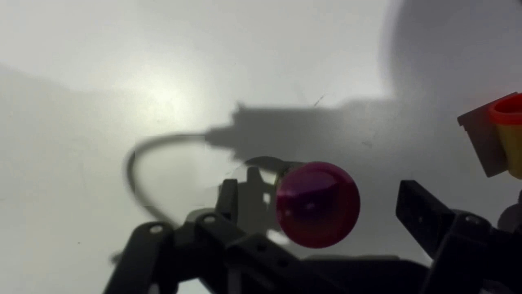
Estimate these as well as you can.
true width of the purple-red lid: 52 mm
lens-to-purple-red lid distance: 184 mm
